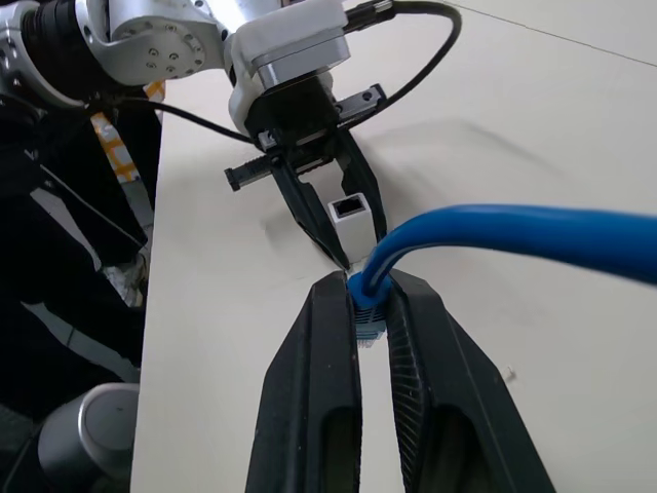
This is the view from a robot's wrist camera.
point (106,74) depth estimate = 25.4 centimeters
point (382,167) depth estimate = 28.5 centimeters
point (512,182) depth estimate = 24.3 centimeters
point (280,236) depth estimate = 26.6 centimeters
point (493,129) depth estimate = 28.7 centimeters
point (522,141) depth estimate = 27.0 centimeters
